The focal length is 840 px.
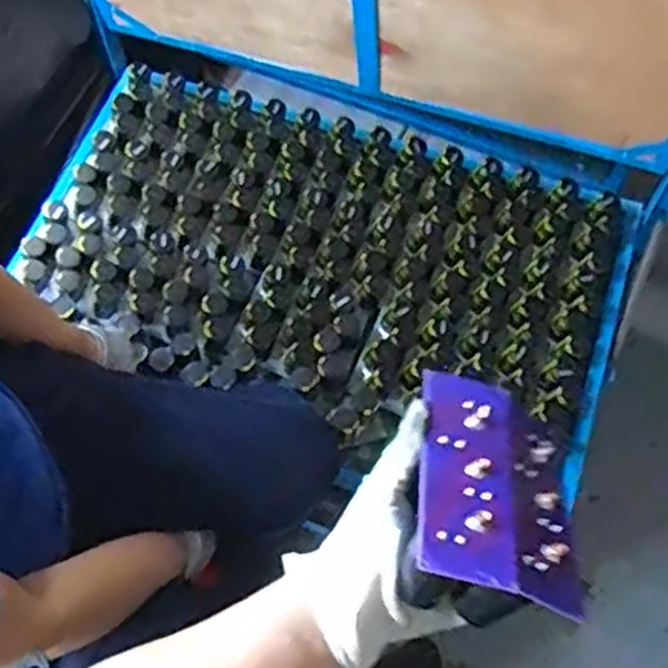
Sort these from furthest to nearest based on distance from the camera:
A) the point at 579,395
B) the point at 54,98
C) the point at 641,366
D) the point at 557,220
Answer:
the point at 54,98
the point at 641,366
the point at 557,220
the point at 579,395

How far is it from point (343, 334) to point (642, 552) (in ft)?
2.02

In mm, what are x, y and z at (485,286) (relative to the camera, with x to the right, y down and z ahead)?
(211, -66, 1166)

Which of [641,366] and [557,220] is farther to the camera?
[641,366]

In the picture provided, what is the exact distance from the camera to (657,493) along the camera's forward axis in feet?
4.42

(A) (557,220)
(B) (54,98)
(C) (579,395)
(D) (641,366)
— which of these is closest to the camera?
(C) (579,395)

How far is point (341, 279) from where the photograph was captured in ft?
3.84

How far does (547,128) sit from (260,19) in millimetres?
419

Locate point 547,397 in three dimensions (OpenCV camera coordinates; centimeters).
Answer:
(27.6, 8.1, 108.9)

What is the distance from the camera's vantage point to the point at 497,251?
46.78 inches

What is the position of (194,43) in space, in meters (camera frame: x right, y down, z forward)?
(-0.207, -0.432, 1.240)

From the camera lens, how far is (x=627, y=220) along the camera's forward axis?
1202 mm

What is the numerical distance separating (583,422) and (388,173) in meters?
0.46

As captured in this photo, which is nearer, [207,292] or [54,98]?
[207,292]

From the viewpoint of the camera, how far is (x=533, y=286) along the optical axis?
3.820ft

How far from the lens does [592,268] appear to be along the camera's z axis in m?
1.16

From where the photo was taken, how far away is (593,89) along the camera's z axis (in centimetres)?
104.5

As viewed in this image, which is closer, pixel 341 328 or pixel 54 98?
pixel 341 328

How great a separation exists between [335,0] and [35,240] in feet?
1.76

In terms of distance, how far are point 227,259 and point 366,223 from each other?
8.17 inches

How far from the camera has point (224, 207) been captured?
1.22 meters

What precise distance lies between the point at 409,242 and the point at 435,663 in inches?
22.82

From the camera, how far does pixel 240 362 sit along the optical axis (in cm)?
112.4
